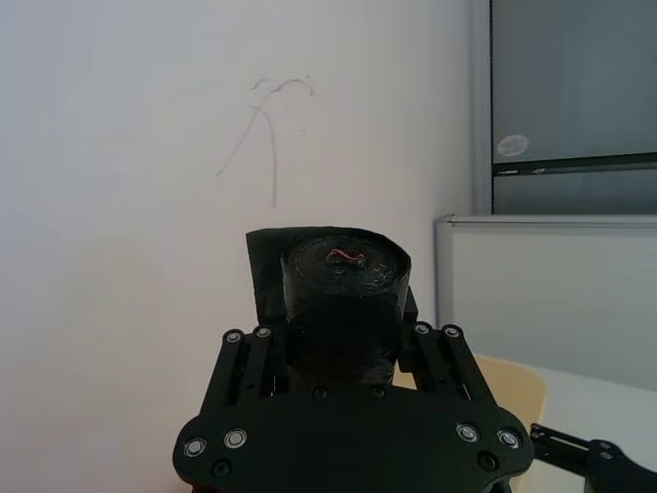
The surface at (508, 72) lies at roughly 0.908 m from the camera.
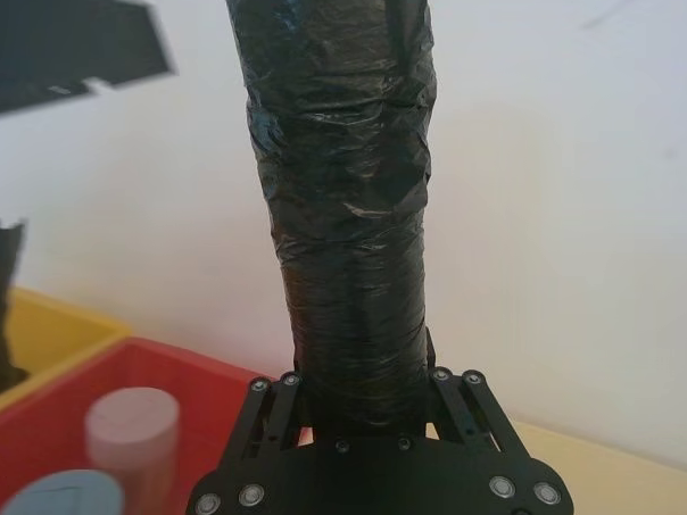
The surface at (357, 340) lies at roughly 0.120 m from the camera.
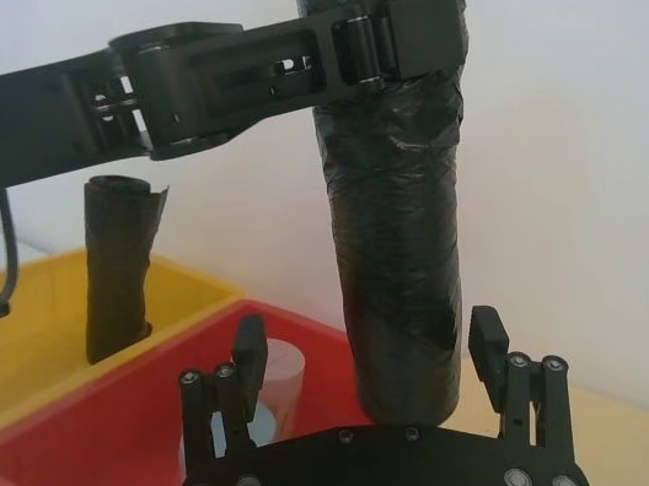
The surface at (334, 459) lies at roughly 0.110 m from the camera.
